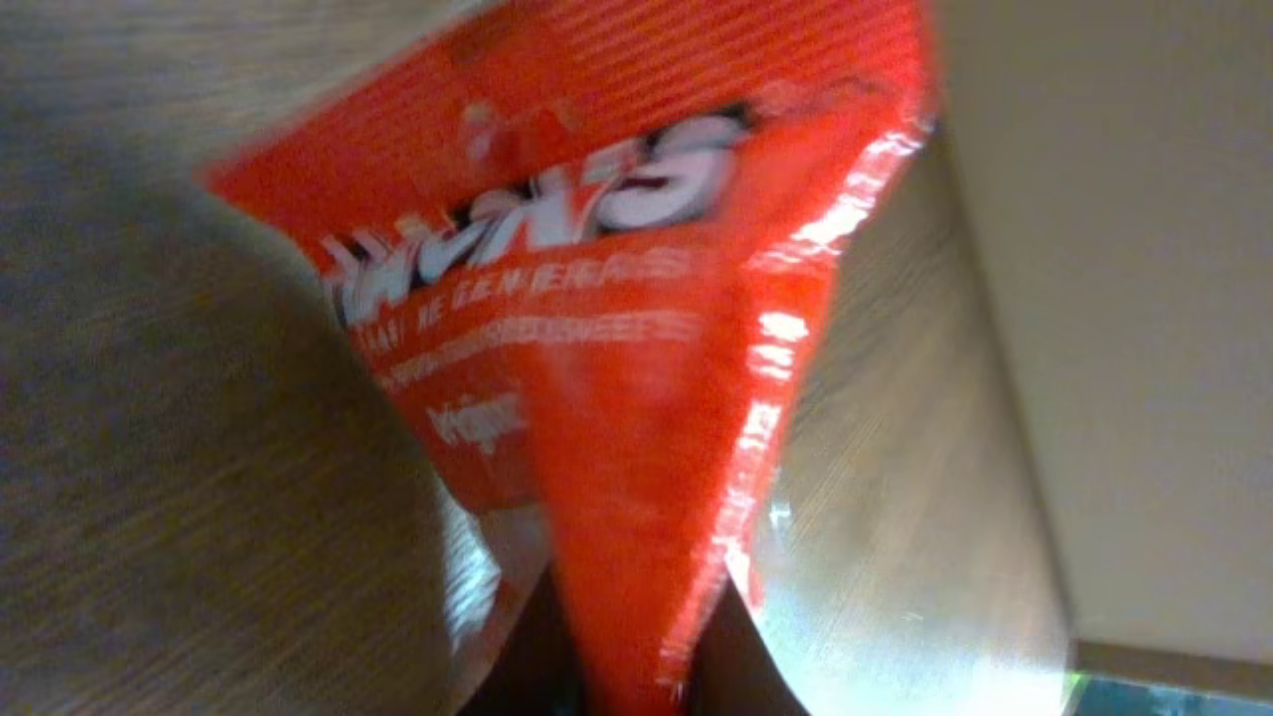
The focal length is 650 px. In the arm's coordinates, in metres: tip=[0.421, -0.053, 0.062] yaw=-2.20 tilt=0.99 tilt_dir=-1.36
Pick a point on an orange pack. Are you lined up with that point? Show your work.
Orange pack: at (567, 205)
Spot straight below the gripper: (404, 564)
Offset right in the image ≈ -0.024 m (measured parallel to the ground, though from here the point appears right of the landing spot)
Offset up in the image ≈ 0.050 m
Image right, in the arm's axes = (cos(yaw), sin(yaw)) = (cos(-2.20), sin(-2.20)) = (-0.589, -0.808)
Image up, in the arm's axes = (-sin(yaw), cos(yaw)) = (0.808, -0.589)
Move = offset right × image right + offset up × image up = -0.024 × (-0.589, -0.808) + 0.050 × (0.808, -0.589) = (0.055, -0.010) m
Goal = tip + move = (0.421, -0.053) + (0.055, -0.010) = (0.476, -0.063) m
Distance to move = √(0.055² + (-0.010)²) = 0.056 m
Lined up (within 0.02 m)? 0.056 ≥ 0.02, so no
